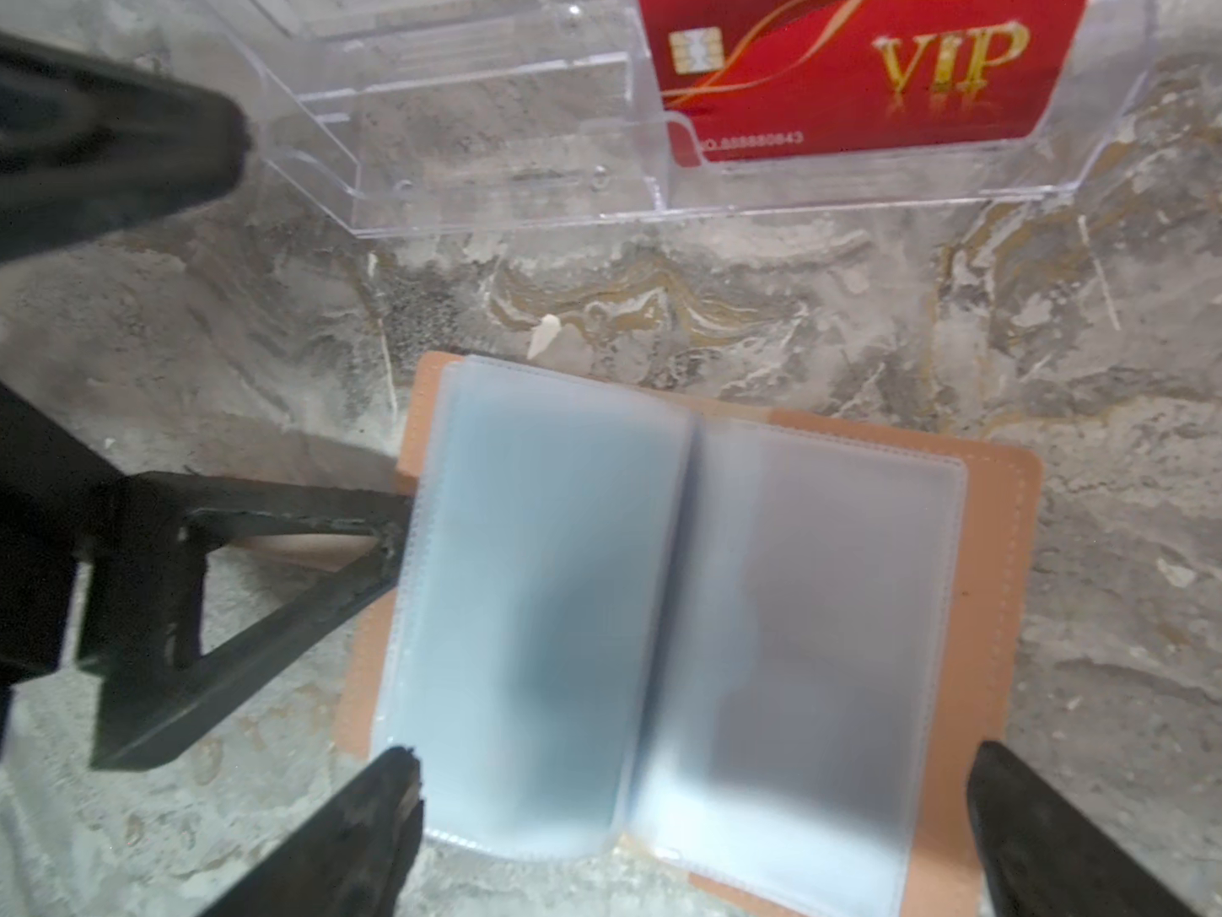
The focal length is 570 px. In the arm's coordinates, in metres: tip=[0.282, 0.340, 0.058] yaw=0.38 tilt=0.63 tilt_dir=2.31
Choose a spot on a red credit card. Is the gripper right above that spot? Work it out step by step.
Red credit card: at (817, 53)
Spot straight below the gripper: (723, 714)
Offset right in the picture ≈ 0.026 m
Offset up in the picture ≈ 0.132 m
Picture right, in the arm's axes = (cos(yaw), sin(yaw)) = (cos(0.38), sin(0.38)) = (0.929, 0.371)
Picture up, in the arm's axes = (-sin(yaw), cos(yaw)) = (-0.371, 0.929)
Move = offset right × picture right + offset up × picture up = 0.026 × (0.929, 0.371) + 0.132 × (-0.371, 0.929) = (-0.025, 0.132) m
Target = tip + move = (0.282, 0.340) + (-0.025, 0.132) = (0.257, 0.472) m
Distance to move = √((-0.025)² + 0.132²) = 0.134 m
Lined up (within 0.02 m)? 0.134 ≥ 0.02, so no
